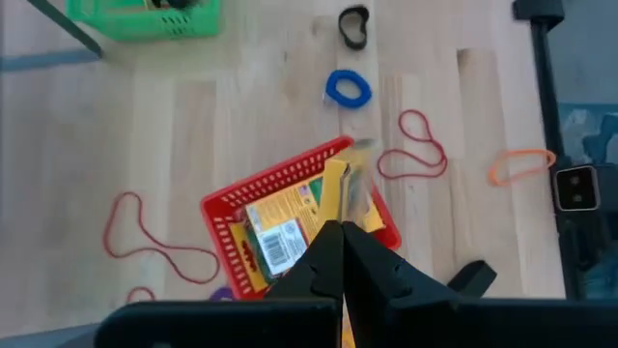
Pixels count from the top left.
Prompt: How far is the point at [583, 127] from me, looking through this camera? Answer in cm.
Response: Roughly 36 cm

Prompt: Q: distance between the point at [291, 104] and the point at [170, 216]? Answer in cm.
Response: Roughly 18 cm

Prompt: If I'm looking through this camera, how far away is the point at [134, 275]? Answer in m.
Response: Roughly 0.32 m

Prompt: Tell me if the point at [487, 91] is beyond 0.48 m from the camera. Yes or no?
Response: No

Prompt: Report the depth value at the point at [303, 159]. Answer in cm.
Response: Roughly 29 cm

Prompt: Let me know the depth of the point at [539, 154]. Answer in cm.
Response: Roughly 35 cm

